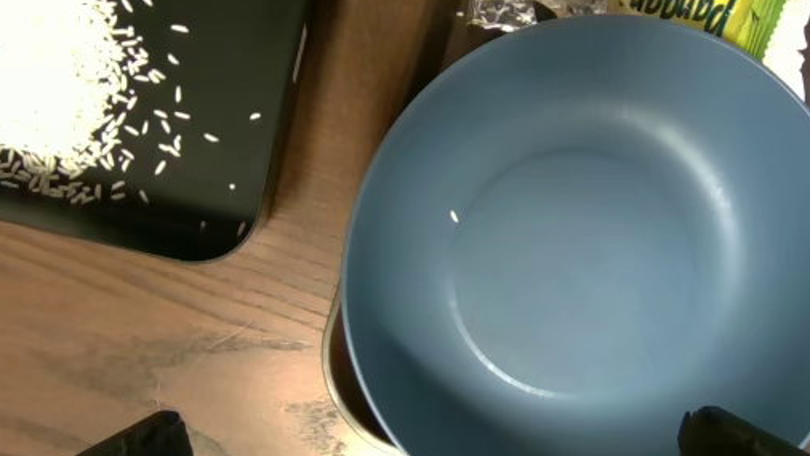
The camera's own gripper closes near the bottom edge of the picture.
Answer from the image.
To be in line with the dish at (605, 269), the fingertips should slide 81 millimeters right.
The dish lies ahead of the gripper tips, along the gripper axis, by 144 millimeters.
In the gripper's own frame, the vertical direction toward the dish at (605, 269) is down.
